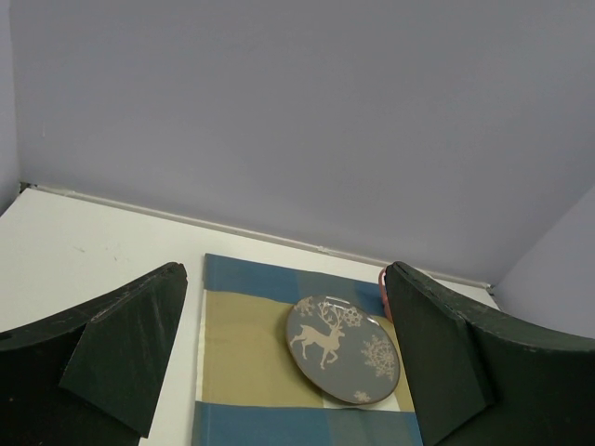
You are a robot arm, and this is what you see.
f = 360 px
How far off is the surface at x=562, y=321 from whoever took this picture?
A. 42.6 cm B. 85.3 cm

B

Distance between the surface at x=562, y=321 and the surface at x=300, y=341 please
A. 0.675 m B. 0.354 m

A

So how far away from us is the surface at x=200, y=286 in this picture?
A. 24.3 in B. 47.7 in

A

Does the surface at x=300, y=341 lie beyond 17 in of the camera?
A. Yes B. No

A

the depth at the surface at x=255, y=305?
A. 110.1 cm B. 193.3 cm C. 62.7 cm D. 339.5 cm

C

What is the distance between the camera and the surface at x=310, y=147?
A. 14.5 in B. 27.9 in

B

